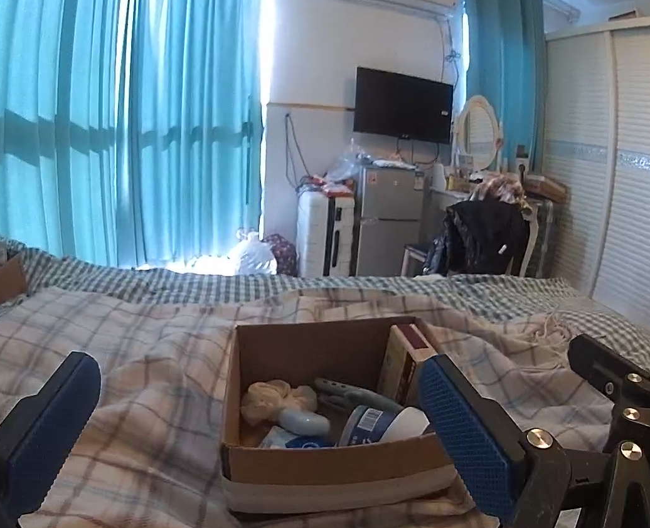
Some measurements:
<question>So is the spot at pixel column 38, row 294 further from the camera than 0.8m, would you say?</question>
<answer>no</answer>
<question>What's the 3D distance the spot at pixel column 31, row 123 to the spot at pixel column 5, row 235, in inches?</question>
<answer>15.9in</answer>
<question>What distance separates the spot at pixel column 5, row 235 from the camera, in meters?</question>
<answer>0.918m</answer>
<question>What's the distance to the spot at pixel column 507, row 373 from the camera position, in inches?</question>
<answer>18.6in</answer>
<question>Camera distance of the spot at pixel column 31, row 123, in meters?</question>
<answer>0.973m</answer>
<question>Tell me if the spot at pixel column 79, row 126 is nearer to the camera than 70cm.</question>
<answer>no</answer>
